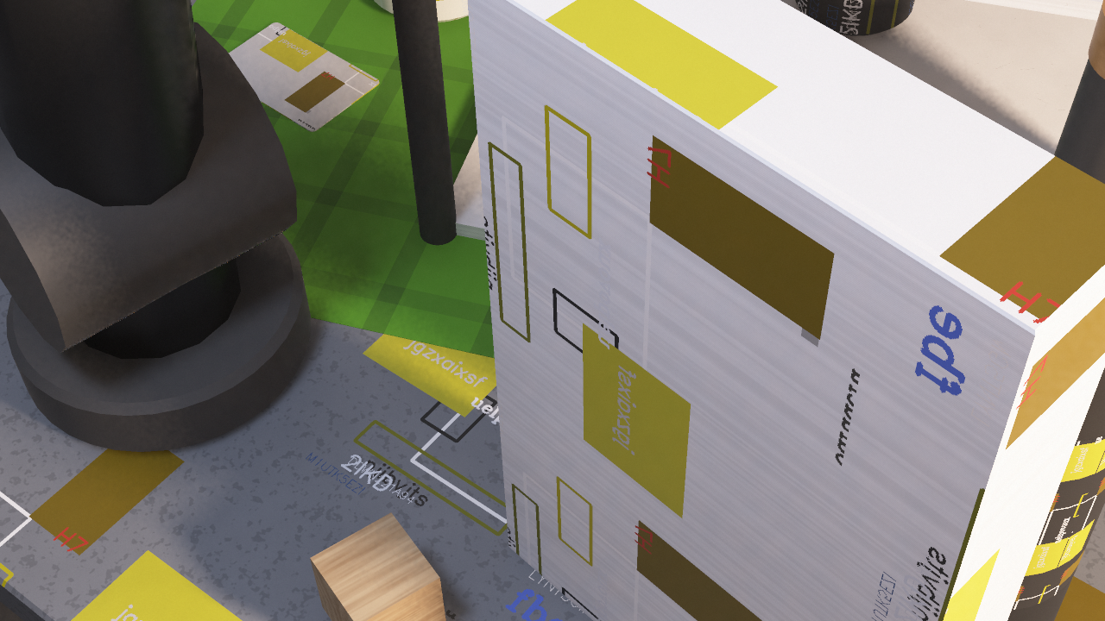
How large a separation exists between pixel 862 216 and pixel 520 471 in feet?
0.890

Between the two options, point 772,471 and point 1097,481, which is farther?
point 1097,481

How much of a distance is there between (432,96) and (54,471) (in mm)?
242

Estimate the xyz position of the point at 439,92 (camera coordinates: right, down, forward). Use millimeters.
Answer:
(-52, -101, 735)

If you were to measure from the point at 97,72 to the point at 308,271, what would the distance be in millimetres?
239

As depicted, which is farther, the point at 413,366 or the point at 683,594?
the point at 413,366

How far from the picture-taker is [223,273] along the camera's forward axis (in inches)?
28.17

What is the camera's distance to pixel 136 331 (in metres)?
0.701

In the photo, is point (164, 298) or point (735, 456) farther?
point (164, 298)

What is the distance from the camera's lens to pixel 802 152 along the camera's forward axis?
40.5 cm

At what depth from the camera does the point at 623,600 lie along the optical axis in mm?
626

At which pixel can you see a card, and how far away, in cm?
(299, 77), 89.4 cm

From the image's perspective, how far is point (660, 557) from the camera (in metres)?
0.579

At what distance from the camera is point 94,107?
58.5 centimetres

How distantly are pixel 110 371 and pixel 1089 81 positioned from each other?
1.455 feet

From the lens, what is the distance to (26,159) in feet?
2.043

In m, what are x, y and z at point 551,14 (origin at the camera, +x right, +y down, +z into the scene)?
(0.000, -0.083, 0.444)

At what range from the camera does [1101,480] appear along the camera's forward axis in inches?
22.11
